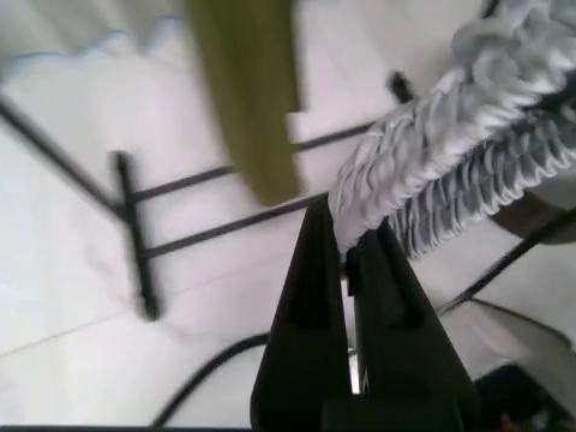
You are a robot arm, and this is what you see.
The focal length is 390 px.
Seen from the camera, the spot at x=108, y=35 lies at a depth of 43.2 inches.
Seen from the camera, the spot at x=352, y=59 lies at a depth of 41.5 inches.
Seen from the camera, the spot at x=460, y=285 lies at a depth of 31.5 inches.
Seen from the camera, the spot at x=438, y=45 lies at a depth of 42.0 inches.
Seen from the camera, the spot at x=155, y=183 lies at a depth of 36.3 inches.
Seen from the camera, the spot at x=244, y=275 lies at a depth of 32.4 inches.
